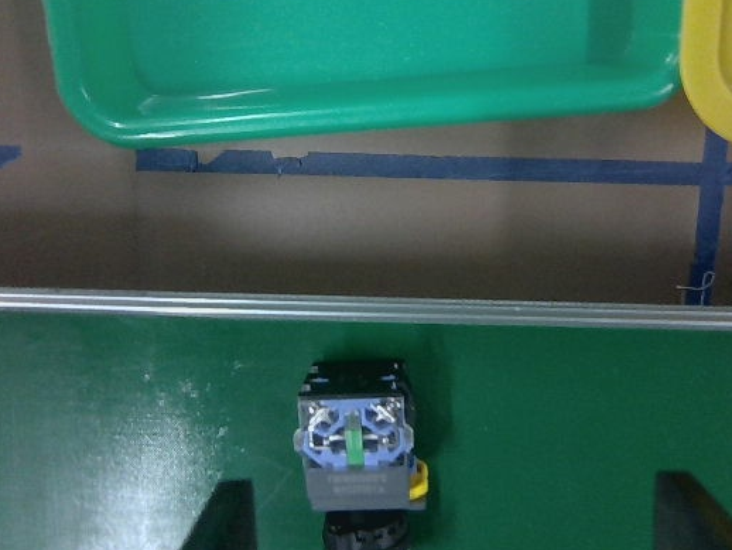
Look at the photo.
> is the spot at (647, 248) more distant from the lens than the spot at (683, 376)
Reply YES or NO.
YES.
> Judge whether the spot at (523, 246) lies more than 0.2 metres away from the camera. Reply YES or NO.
YES.
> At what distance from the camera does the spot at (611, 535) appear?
About 0.236 metres.
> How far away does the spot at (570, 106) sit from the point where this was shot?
About 0.247 metres.
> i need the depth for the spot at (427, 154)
About 0.279 metres.
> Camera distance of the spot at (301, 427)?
About 0.215 metres.
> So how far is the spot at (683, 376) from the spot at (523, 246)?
About 0.089 metres.
